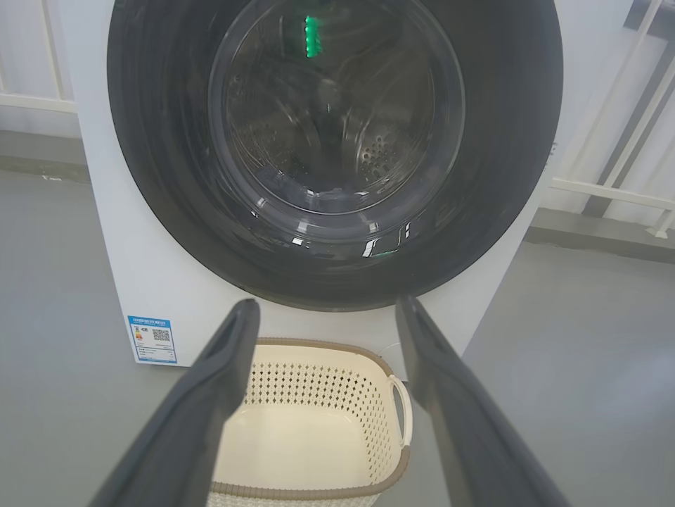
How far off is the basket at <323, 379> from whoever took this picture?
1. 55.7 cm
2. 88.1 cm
1
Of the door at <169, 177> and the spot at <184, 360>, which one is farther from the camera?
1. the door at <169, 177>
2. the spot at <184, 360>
2
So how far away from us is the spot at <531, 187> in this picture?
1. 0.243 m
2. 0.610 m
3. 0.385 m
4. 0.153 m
3
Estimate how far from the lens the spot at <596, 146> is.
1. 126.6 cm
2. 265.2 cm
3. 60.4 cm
1
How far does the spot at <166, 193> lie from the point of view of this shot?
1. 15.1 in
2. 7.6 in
1
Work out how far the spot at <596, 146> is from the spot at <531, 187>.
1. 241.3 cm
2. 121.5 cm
2
